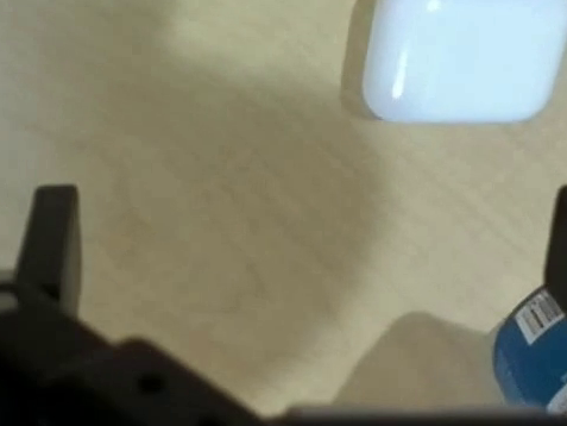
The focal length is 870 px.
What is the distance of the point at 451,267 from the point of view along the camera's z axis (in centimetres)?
30.1

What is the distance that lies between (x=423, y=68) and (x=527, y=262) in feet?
0.319

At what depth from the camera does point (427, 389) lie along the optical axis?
33.0 centimetres

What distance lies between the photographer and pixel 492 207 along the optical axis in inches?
11.43

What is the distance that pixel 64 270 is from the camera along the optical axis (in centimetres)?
12.5

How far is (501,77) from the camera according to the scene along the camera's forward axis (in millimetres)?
242

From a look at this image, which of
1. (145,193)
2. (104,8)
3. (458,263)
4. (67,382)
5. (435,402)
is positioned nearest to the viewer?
(67,382)

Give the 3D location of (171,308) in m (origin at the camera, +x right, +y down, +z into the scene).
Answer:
(-0.037, 0.032, 0.290)

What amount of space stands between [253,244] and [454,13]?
0.317ft

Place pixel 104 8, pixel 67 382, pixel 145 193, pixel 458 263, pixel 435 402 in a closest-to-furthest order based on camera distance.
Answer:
pixel 67 382
pixel 104 8
pixel 145 193
pixel 458 263
pixel 435 402

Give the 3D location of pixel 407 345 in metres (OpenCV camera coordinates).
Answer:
(0.041, 0.045, 0.317)

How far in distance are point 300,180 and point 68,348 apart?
0.173 m

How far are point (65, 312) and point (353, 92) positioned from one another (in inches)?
5.97

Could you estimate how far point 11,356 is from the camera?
0.102 metres

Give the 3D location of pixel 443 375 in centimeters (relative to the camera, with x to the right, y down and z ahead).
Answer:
(5.5, 5.7, 32.7)

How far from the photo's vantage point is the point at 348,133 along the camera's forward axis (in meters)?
0.265

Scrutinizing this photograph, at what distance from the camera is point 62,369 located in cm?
9.5

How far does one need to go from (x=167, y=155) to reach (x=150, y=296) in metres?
0.053

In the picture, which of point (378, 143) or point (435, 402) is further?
point (435, 402)

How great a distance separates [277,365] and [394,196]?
0.247ft

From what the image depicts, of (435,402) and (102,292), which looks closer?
(102,292)

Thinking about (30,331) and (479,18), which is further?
(479,18)

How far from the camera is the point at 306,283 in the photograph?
29.4 centimetres
